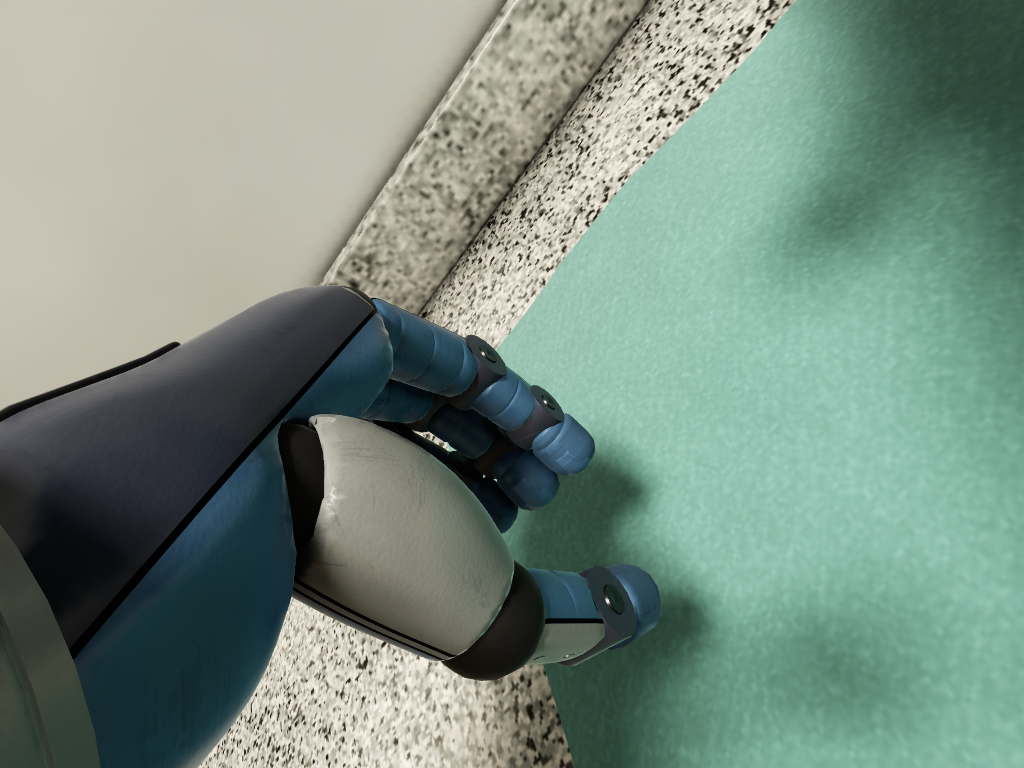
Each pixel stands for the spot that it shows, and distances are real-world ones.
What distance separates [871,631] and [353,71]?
0.310m

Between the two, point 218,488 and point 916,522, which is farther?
point 916,522

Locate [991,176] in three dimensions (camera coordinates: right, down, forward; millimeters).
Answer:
(133, -58, 177)

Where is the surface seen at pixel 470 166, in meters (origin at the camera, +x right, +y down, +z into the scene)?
(-0.023, -0.118, 0.345)

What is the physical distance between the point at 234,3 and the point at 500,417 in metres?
0.243

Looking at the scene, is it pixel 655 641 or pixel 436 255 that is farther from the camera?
pixel 436 255

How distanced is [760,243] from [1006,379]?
0.090 metres

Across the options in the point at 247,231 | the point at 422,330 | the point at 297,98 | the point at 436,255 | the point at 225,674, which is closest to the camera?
the point at 225,674

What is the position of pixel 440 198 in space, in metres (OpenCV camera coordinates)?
(-0.039, -0.102, 0.349)

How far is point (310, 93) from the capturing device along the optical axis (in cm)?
30.8

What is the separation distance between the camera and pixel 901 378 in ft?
0.575

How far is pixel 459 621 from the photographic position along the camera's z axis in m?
0.087

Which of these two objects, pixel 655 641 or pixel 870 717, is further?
pixel 655 641

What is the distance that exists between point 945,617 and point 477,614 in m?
0.125

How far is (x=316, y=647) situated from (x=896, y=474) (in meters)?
0.296

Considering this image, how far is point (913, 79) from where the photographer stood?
0.205 metres

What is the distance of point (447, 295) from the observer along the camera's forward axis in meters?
0.374

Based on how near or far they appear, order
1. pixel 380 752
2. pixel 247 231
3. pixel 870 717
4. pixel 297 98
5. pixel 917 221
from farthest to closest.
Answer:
pixel 247 231 > pixel 297 98 > pixel 380 752 > pixel 917 221 > pixel 870 717

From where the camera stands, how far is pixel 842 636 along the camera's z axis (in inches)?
6.44

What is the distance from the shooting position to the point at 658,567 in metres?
0.209

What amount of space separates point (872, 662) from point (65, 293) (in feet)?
1.224

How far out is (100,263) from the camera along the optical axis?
0.319 m

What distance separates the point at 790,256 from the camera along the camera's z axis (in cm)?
21.4
